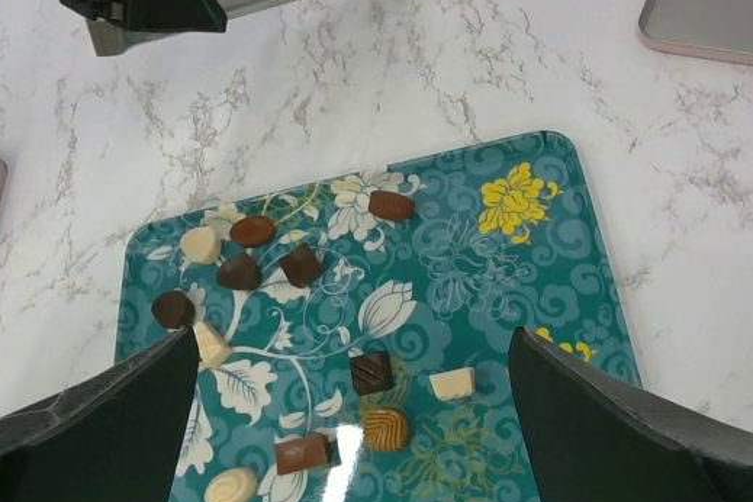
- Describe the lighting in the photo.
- Bright, with some glare
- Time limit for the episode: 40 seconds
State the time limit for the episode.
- The time limit for the episode is 40 seconds.
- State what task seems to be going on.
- The gripper seems to be picking up or arranging chocolates.
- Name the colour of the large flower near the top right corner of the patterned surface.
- The flower is yellow.
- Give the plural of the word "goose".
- Geese
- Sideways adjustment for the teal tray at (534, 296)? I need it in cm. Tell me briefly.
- Just about 12.3 cm to the right.
